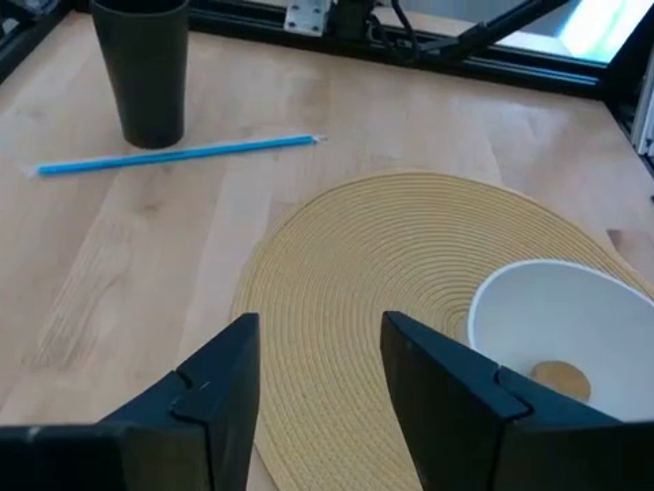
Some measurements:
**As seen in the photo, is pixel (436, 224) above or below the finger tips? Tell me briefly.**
In the photo, pixel (436, 224) is above the finger tips.

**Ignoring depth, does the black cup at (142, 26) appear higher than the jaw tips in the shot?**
Yes.

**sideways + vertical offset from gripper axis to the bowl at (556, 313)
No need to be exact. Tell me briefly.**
Move 7 inches right and 4 inches down.

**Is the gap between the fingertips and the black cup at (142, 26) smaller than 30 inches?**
Yes.

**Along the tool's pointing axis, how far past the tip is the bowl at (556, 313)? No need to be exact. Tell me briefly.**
Roughly 7 inches.

